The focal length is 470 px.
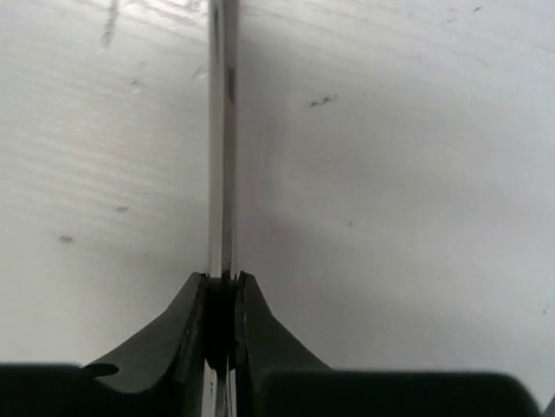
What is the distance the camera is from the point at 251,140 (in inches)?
5.59

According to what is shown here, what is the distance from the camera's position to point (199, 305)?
0.118 meters

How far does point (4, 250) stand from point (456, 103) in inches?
5.93

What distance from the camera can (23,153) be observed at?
136 millimetres

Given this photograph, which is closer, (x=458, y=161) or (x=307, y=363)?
(x=307, y=363)

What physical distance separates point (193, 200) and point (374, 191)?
58 mm

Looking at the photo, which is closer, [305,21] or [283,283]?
[305,21]

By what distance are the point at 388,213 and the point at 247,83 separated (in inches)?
2.43

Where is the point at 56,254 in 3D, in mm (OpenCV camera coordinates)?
(-73, 15, 148)

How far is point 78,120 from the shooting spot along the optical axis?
0.135 meters

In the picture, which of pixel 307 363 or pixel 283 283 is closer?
pixel 307 363

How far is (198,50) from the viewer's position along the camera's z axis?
0.435 ft

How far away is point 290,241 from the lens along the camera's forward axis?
0.506 ft

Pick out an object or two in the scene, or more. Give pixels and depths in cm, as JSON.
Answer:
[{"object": "table", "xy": [398, 178], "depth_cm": 15.1}]

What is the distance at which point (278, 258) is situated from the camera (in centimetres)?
15.6

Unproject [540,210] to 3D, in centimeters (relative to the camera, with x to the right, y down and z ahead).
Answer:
(8.7, 0.1, 16.0)

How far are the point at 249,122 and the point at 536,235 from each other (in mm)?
105

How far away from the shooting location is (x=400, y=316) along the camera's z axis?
0.553 feet
